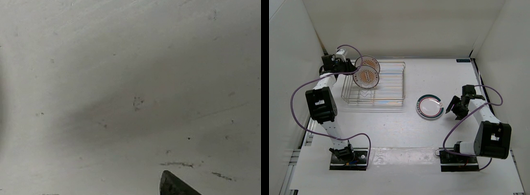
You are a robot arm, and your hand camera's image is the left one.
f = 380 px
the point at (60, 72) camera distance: 16.6 centimetres
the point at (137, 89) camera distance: 16.5 centimetres
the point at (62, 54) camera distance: 16.1 centimetres
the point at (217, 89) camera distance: 16.1 centimetres
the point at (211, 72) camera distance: 15.7 centimetres
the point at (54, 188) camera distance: 20.8 centimetres
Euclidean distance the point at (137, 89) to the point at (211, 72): 3.1 centimetres
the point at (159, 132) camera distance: 17.6 centimetres
